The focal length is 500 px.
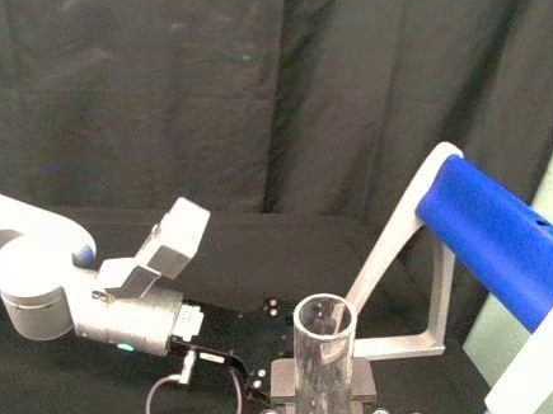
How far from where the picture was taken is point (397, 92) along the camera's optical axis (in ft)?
2.665

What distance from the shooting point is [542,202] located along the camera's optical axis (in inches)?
34.59

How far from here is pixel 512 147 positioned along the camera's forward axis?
0.841 m

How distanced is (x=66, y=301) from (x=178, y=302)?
92mm

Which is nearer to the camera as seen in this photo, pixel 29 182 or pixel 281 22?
pixel 281 22

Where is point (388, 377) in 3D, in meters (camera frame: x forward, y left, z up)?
(0.582, -0.131, -0.201)

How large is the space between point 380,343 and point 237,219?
0.347 m

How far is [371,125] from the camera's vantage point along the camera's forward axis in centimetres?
83.7

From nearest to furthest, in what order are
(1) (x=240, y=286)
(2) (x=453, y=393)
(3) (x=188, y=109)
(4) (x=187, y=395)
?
(4) (x=187, y=395), (2) (x=453, y=393), (1) (x=240, y=286), (3) (x=188, y=109)

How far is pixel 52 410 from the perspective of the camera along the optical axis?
1.556 feet

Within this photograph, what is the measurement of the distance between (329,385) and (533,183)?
2.776ft

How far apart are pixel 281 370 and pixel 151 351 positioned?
284mm

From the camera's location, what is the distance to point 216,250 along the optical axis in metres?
0.767

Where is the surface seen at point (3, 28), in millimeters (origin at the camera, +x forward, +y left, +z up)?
(695, 379, 248)

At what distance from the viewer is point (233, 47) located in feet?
2.431

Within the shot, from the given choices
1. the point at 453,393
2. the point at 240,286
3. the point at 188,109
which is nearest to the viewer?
the point at 453,393

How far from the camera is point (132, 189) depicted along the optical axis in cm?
83.8

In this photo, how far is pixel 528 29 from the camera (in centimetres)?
76.3

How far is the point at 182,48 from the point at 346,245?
40.2 cm

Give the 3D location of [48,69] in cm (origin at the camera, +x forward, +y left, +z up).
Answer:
(72.8, 33.0, 20.0)

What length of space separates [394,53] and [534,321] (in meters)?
0.536

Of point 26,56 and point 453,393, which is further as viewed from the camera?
point 26,56

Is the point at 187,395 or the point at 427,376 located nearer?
the point at 187,395
